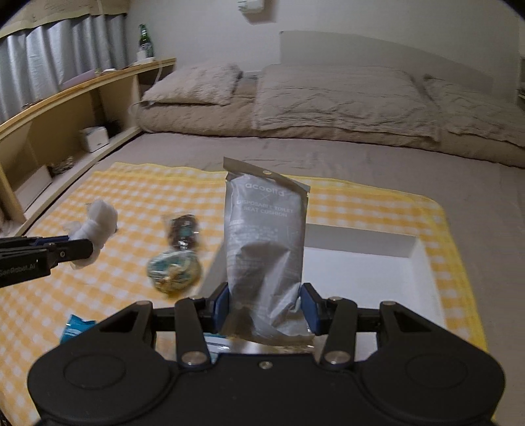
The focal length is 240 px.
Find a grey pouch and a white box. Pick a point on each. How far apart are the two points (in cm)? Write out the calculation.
Grey pouch: at (265, 206), depth: about 14.5 cm
White box: at (365, 266), depth: about 37.6 cm
Difference across the image: about 17.8 cm
Depth difference = 37.6 - 14.5 = 23.1 cm
Distance = sqrt(difference across the image^2 + depth difference^2) = sqrt(17.8^2 + 23.1^2) = 29.2 cm
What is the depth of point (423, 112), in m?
0.699
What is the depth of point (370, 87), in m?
0.769
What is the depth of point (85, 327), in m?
0.270
